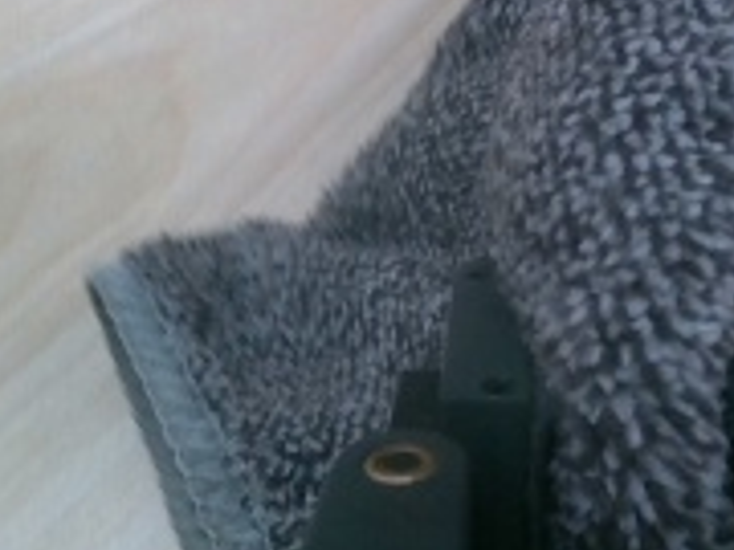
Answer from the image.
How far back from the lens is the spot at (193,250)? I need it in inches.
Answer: The distance from the camera to the spot at (193,250) is 5.5 inches.
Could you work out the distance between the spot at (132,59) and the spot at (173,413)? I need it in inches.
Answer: Between the spot at (132,59) and the spot at (173,413), the distance is 3.5 inches.
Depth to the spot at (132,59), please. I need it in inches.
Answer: The range from the camera to the spot at (132,59) is 7.0 inches.
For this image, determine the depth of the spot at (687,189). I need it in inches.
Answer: The spot at (687,189) is at a depth of 2.7 inches.
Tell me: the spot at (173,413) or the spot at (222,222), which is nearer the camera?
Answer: The nearer to the camera, of the spot at (173,413) and the spot at (222,222), is the spot at (173,413).
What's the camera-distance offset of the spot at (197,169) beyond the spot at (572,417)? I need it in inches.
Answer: With the spot at (572,417) set to zero depth, the spot at (197,169) sits at 3.9 inches.
